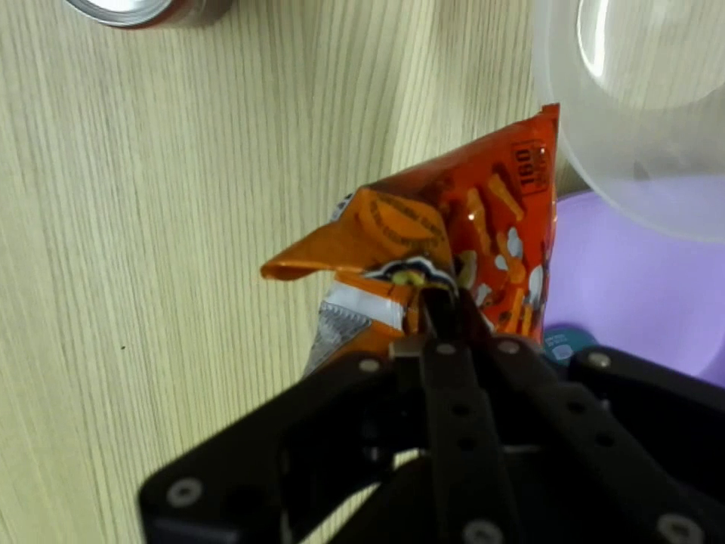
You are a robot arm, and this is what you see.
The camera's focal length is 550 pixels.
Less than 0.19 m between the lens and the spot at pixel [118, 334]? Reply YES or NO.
NO
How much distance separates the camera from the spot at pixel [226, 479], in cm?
9 cm
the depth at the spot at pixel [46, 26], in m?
0.29 m
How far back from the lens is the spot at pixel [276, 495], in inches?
3 in
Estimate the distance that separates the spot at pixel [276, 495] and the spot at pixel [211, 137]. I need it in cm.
27 cm
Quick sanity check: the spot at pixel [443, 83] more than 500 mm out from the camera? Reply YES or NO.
NO
